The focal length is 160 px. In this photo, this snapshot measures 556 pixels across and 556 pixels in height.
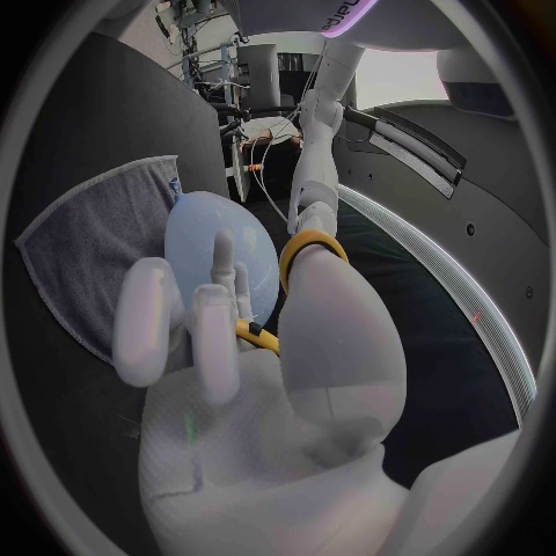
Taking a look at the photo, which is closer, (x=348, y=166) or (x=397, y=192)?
(x=397, y=192)

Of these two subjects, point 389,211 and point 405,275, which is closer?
point 405,275

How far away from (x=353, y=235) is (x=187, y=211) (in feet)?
6.153

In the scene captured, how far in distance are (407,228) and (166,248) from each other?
2024 millimetres

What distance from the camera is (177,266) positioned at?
169 mm

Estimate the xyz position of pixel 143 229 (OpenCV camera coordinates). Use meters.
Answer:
(-0.183, -0.053, 0.169)

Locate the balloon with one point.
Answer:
(196, 233)

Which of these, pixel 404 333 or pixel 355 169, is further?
pixel 355 169

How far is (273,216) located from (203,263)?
2.141 metres

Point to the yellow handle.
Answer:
(306, 236)

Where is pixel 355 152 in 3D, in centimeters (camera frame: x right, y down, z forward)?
(124.1, -154.4, 192.9)

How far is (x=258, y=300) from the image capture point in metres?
0.195

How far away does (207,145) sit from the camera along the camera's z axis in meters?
0.454

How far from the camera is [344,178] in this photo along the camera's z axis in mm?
2387

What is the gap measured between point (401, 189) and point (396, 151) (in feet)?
4.558

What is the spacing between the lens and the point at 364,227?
1.818 m

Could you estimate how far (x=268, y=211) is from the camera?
7.778 feet

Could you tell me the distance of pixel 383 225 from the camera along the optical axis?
169.9 cm

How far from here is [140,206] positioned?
16.3 centimetres
